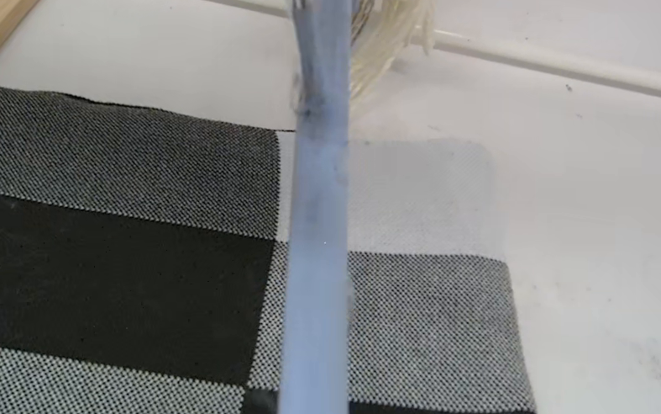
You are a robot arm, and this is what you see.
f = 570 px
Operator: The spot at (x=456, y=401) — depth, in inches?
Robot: Maybe 9.8 in.
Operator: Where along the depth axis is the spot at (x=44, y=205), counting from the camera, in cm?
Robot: About 27.3 cm.
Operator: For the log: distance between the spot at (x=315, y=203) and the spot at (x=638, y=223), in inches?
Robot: About 12.3 in apart.
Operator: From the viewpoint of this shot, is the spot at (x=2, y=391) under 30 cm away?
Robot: yes
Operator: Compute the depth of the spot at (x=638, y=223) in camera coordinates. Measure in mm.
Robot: About 355 mm.
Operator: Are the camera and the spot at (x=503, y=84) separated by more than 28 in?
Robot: no
